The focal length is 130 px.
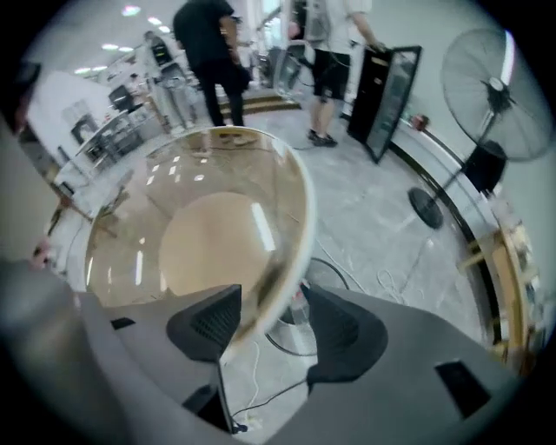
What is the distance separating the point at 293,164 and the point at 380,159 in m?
1.162

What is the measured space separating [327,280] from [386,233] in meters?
0.469

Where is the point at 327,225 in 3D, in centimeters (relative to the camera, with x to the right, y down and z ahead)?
(27.5, 3.2, 67.9)

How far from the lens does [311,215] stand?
0.601 ft

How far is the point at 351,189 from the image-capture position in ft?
2.703

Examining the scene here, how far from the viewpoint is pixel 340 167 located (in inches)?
37.62

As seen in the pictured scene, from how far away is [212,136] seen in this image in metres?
0.369

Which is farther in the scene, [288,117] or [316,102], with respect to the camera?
[288,117]

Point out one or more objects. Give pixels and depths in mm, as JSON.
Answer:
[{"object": "bin", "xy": [291, 335], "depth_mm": 417}]

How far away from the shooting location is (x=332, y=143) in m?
1.102

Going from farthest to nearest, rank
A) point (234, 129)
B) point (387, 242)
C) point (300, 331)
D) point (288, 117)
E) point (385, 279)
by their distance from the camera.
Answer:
point (288, 117) > point (387, 242) > point (385, 279) > point (300, 331) > point (234, 129)

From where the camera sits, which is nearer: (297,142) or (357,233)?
(357,233)

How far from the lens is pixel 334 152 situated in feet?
3.527

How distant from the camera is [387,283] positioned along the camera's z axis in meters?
0.491

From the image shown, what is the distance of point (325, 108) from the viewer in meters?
0.847

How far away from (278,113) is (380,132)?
157.2 centimetres

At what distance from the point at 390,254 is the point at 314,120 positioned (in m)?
1.266

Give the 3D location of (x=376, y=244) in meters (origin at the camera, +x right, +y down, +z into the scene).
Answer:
(0.541, 0.137, 0.604)
